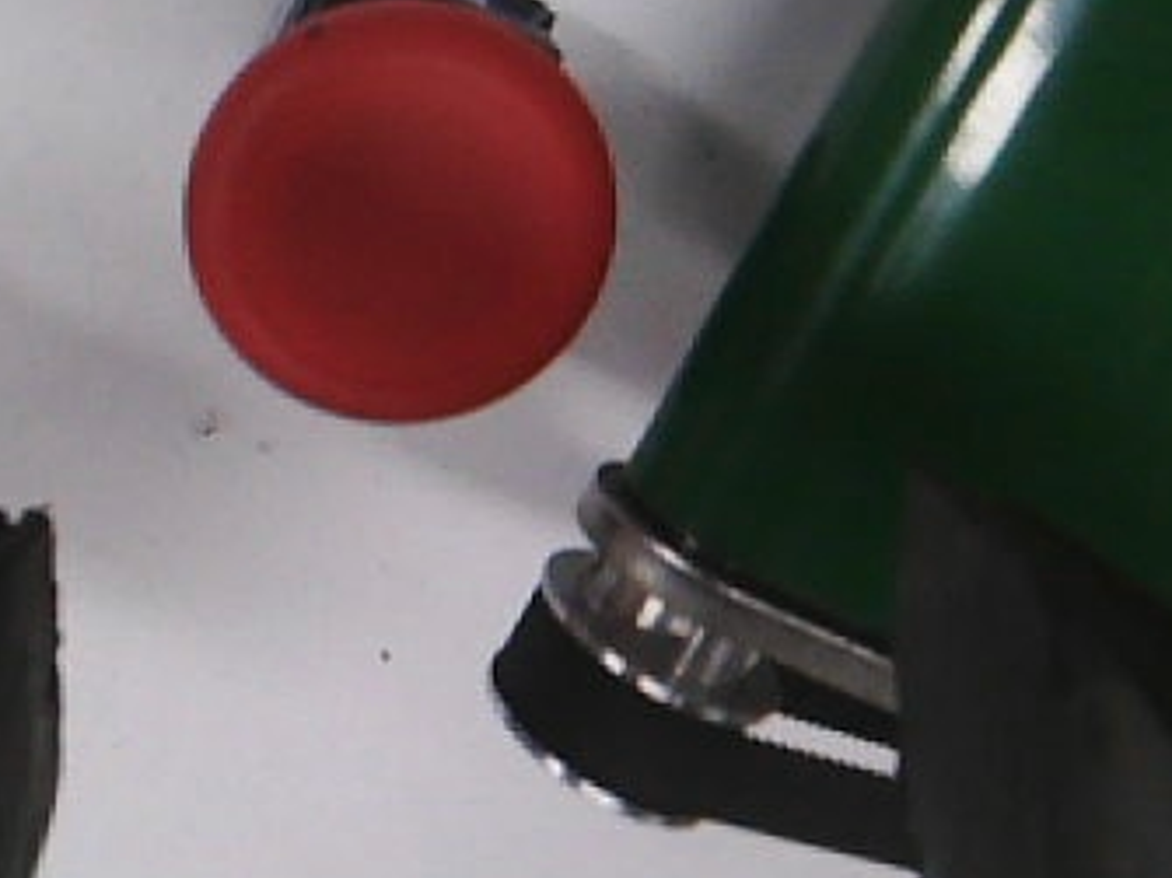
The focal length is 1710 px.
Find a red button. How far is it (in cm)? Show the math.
Pixel: (400, 180)
Edges: (187, 209), (613, 209)
Size in pixels = 613 - 187 = 426 px
True size ≈ 3.8 cm
Distance = focal length × true size / size in pixels = 1710 × 3.8 / 426 = 15.3 cm
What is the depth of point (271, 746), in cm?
24.6
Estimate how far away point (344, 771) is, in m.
0.248
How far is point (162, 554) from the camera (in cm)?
23.7
